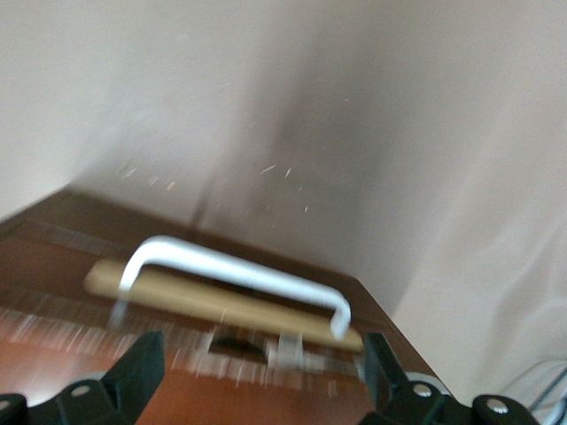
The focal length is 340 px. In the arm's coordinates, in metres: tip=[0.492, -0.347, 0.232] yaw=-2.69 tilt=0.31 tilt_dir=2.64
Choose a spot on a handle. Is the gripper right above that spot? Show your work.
Handle: pixel (235, 274)
Going straight down, the gripper lands at: (249, 264)
Error right in the image: about -0.011 m
Error up in the image: about -0.005 m
Image right, in the arm's axes = (cos(yaw), sin(yaw)) = (cos(-2.69), sin(-2.69)) = (-0.900, -0.436)
Image up, in the arm's axes = (-sin(yaw), cos(yaw)) = (0.436, -0.900)
Move = error right * image right + error up * image up = -0.011 * (-0.900, -0.436) + (-0.005) * (0.436, -0.900) = (0.008, 0.009) m
Goal = tip + move = (0.492, -0.347) + (0.008, 0.009) = (0.500, -0.338) m
Length of the move = sqrt(0.008^2 + 0.009^2) = 0.012 m
Lined up (within 0.02 m)? 0.012 < 0.02, so yes
